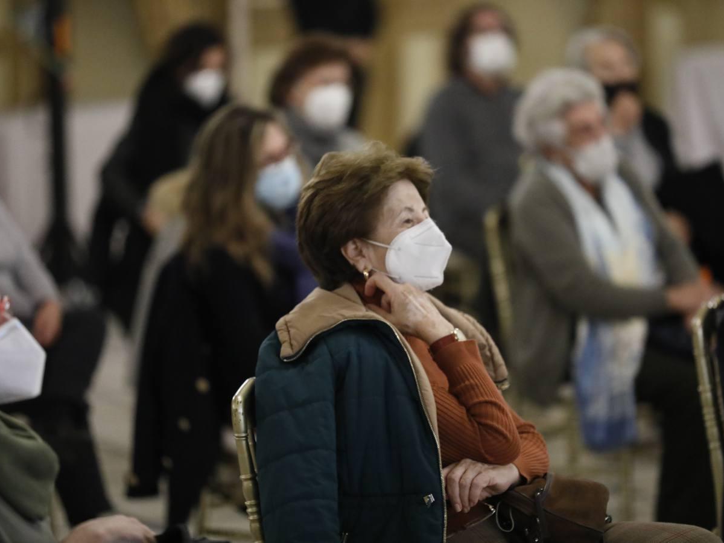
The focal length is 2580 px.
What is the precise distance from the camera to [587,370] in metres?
7.54

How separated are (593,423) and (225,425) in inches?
46.3

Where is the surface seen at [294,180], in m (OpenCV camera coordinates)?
(-0.19, -0.25, 7.14)

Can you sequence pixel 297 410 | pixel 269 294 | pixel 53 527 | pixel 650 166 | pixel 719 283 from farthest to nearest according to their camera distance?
pixel 650 166
pixel 719 283
pixel 269 294
pixel 53 527
pixel 297 410

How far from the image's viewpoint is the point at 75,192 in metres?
18.2

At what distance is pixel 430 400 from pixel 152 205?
15.8 feet

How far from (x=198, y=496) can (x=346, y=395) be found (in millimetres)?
2684

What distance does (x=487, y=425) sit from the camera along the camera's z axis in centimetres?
416

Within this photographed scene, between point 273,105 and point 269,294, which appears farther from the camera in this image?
point 273,105

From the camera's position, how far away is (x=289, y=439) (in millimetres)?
3945

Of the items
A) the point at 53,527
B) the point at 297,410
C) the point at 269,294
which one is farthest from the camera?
the point at 269,294

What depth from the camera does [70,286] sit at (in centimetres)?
1522

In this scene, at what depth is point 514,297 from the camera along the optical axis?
312 inches

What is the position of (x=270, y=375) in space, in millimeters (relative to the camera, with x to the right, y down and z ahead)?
(-143, 163, 4030)

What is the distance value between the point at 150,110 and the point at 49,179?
5.37 m

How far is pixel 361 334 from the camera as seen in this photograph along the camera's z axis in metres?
4.08

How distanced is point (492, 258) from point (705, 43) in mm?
6155

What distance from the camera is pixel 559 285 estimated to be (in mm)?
7484

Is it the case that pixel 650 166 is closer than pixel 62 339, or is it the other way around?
pixel 62 339

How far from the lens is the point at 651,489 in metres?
8.70

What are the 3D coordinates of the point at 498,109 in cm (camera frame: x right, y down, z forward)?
(55, -65, 1034)

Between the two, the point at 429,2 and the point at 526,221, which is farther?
the point at 429,2

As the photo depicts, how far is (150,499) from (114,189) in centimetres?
218
